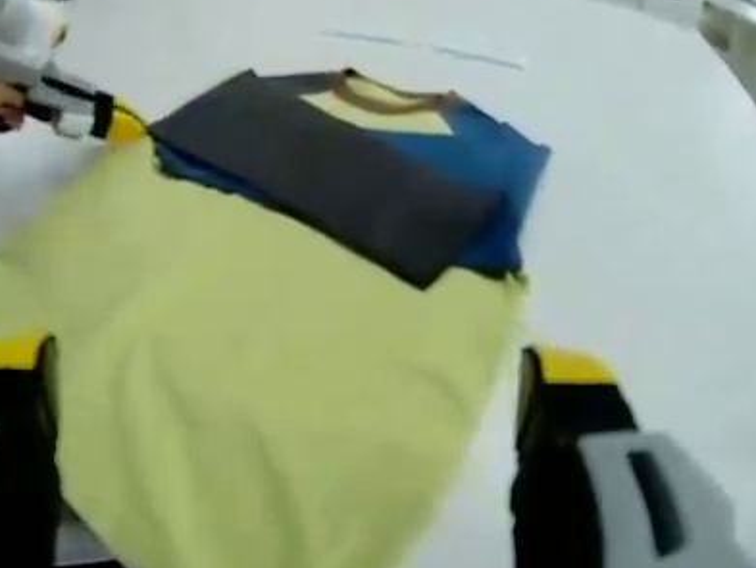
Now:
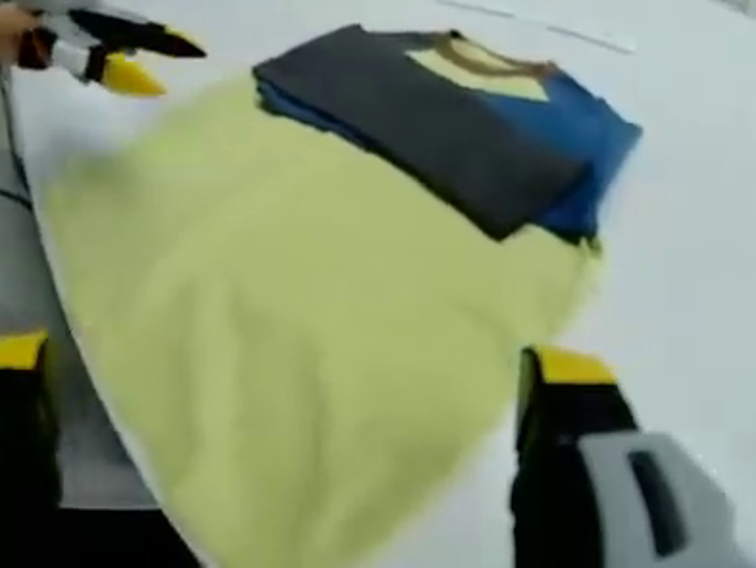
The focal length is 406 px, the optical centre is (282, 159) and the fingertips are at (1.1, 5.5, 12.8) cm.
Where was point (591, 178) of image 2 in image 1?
[508, 209]
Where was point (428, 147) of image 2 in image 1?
[335, 199]
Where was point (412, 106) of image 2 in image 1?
[315, 157]
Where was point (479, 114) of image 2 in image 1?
[385, 157]
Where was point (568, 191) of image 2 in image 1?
[486, 226]
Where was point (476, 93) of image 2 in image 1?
[378, 134]
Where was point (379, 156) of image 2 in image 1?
[287, 215]
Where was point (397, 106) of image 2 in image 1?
[299, 159]
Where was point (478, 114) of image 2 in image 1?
[383, 158]
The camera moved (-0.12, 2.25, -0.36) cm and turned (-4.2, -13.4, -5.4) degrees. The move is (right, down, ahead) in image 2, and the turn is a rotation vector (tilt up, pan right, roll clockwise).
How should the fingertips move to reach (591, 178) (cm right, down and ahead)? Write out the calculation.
In image 1: (508, 209)
Lens distortion: too large to triangulate
Depth ≈ 20.5 cm
Right of the camera ≈ 19.8 cm
Down from the camera ≈ 1.2 cm
From the fingertips = (right, down, depth) - fingertips = (19.8, 1.2, 20.5) - (1.1, 5.5, 12.8) = (18.7, -4.3, 7.7) cm
Between the fingers? no
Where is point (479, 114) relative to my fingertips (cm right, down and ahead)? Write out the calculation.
In image 1: (385, 157)
Lens distortion: too large to triangulate
Depth ≈ 28.5 cm
Right of the camera ≈ 15.2 cm
Down from the camera ≈ -3.5 cm
From the fingertips = (right, down, depth) - fingertips = (15.2, -3.5, 28.5) - (1.1, 5.5, 12.8) = (14.1, -9.0, 15.7) cm
Between the fingers? no
